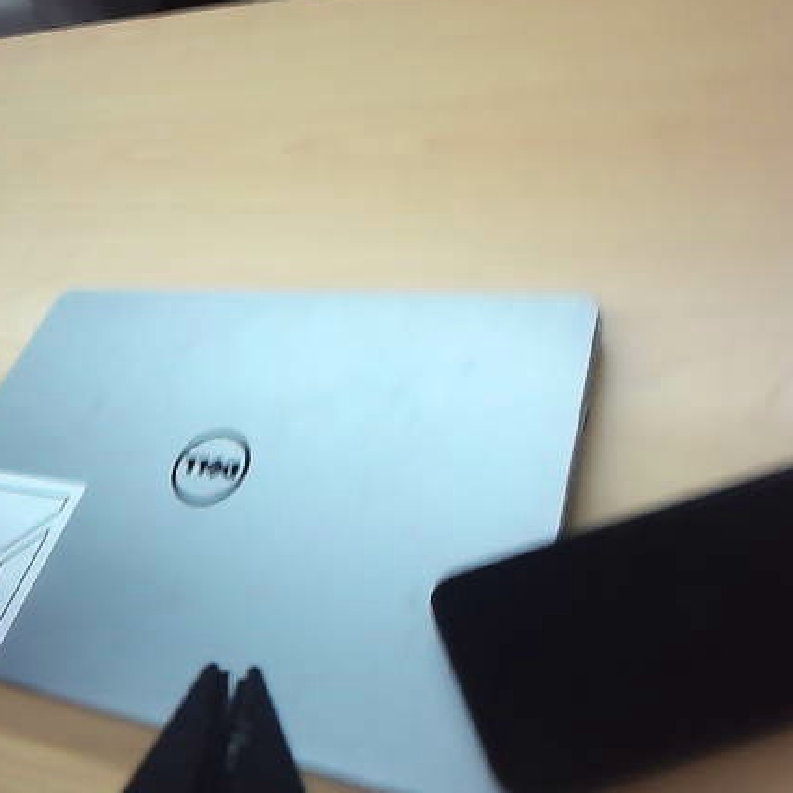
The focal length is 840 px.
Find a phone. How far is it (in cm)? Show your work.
Pixel: (702, 623)
Edge pixels: (648, 513), (722, 742)
Span in the image = sqrt((722 - 648)^2 + (742 - 513)^2) = 241 px
Actual span: about 7.8 cm
Depth = focal length * actual span / span in the image = 840 * 7.8 / 241 = 27.2 cm
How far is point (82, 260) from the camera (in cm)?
58.1
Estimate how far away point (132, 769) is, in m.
0.337
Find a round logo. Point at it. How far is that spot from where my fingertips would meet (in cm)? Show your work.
Where the fingertips would meet: at (236, 703), depth: about 9.6 cm
Round logo: at (212, 468), depth: about 39.5 cm
Forward = object depth - fingertip depth = 39.5 - 9.6 = 29.9 cm
Right of the fingertips: about -3.9 cm
Down from the fingertips: about 0.7 cm
Total distance = sqrt(forward^2 + right^2 + down^2) = sqrt(29.9^2 + (-3.9)^2 + 0.7^2) = 30.2 cm
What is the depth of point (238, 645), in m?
0.334
